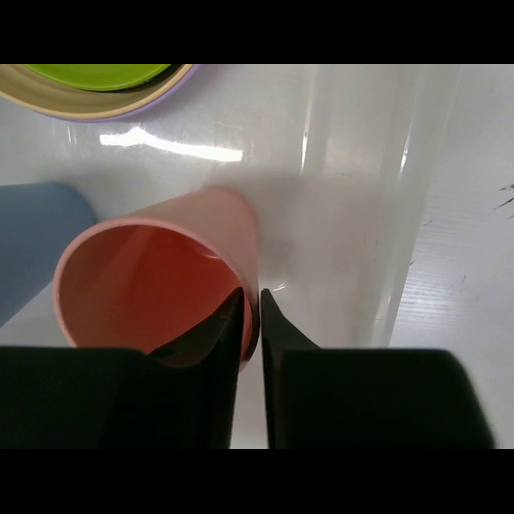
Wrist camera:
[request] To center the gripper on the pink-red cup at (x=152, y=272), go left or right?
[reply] Left.
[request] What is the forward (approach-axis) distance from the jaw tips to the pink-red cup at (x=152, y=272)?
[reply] 0.035 meters.
